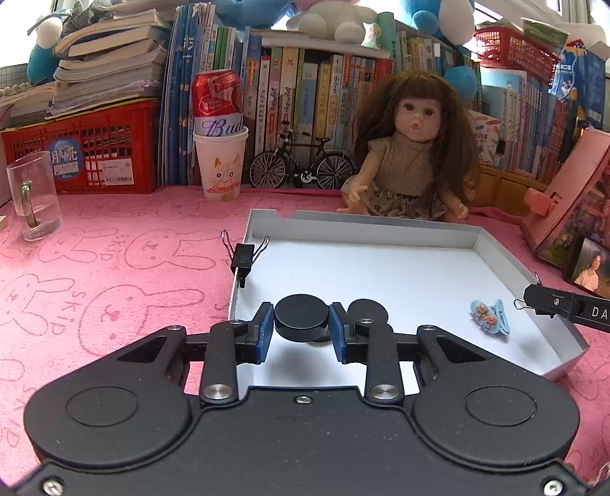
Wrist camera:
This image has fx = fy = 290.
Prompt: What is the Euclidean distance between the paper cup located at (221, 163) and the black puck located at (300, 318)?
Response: About 10.9 inches

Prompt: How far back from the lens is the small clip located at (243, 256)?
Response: About 8.5 inches

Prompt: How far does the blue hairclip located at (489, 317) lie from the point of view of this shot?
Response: About 8.2 inches

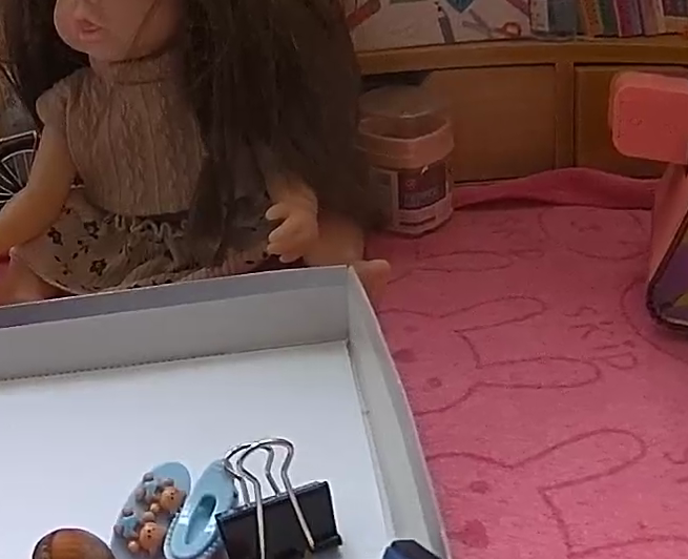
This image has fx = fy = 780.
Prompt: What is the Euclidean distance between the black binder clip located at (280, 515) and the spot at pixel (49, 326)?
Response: About 5.9 inches

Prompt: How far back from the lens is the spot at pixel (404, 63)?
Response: About 17.4 inches

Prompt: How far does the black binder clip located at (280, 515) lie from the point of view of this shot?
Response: About 8.5 inches

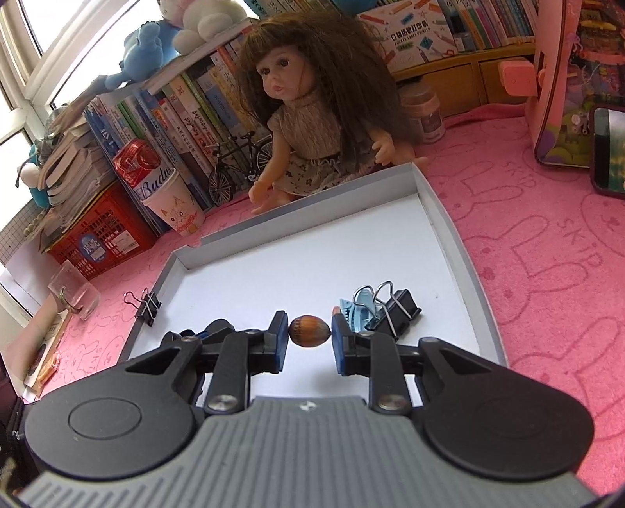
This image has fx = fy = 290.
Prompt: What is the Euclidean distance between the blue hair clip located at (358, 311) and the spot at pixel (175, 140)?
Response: About 16.9 inches

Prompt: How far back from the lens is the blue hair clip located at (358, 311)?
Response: About 7.3 inches

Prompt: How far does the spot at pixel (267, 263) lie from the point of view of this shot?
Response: About 11.5 inches

